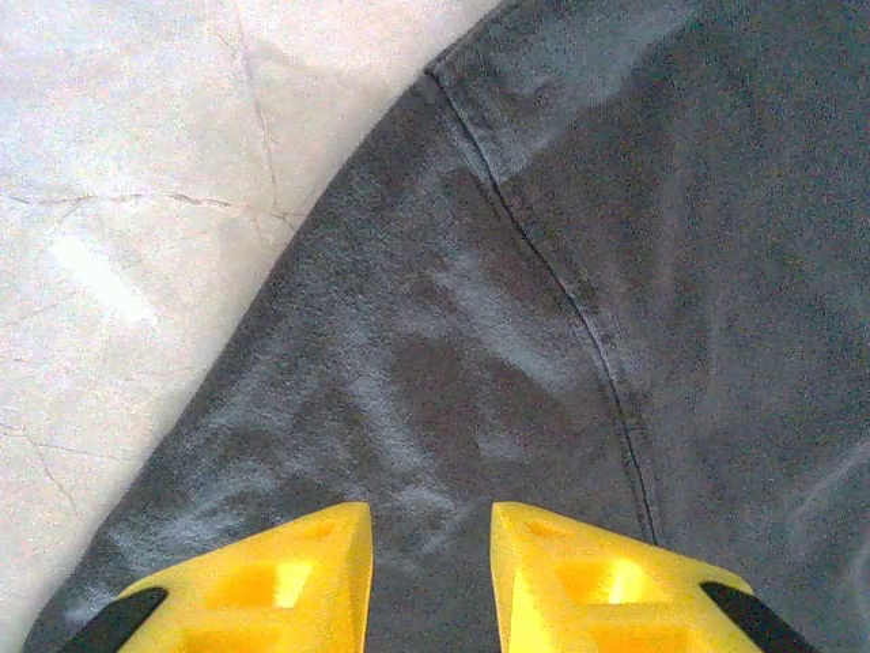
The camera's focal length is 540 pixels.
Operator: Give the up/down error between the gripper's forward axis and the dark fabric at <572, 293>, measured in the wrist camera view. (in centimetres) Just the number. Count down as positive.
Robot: -1.9
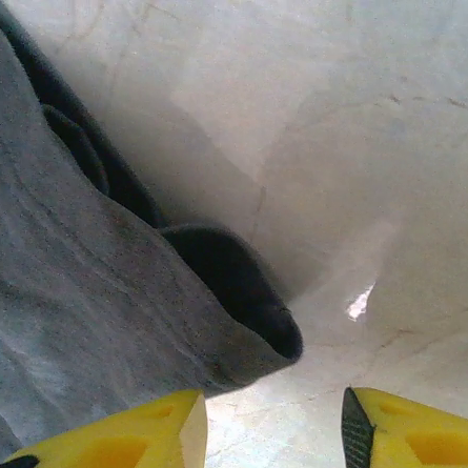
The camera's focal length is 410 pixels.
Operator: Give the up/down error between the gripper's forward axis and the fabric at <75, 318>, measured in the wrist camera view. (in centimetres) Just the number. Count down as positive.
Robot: -0.3
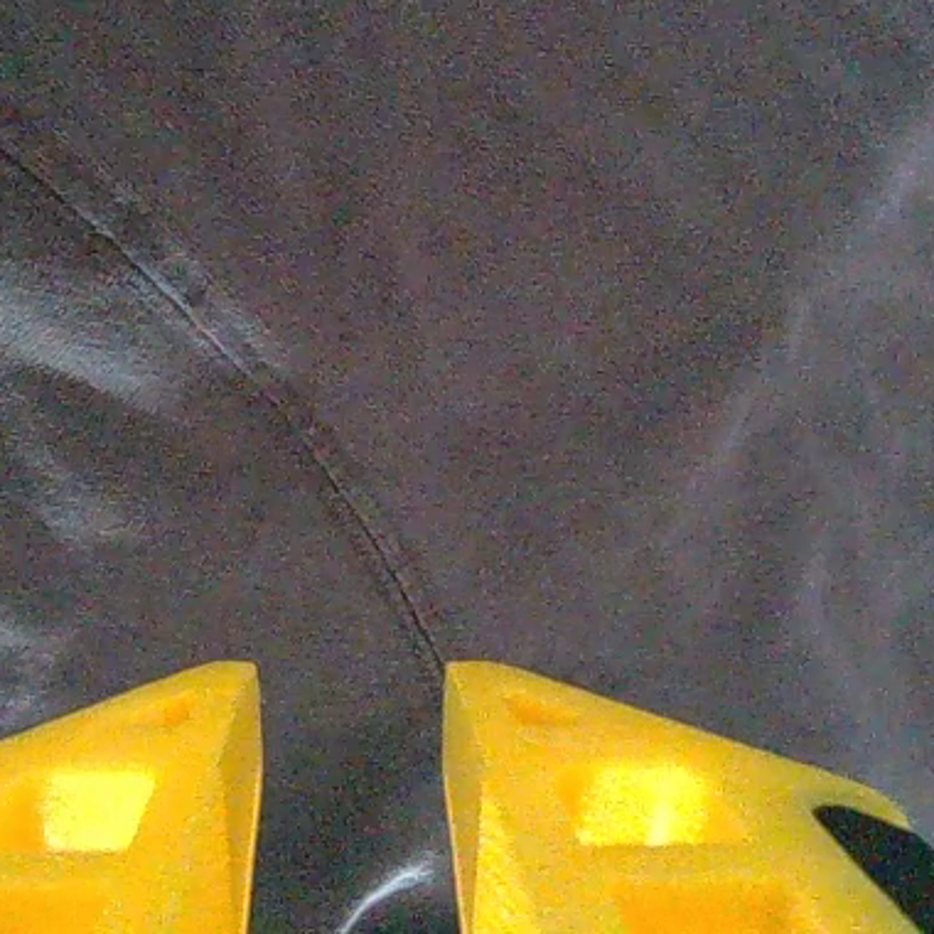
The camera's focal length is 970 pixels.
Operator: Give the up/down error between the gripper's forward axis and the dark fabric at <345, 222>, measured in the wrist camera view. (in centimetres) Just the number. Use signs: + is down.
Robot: -2.2
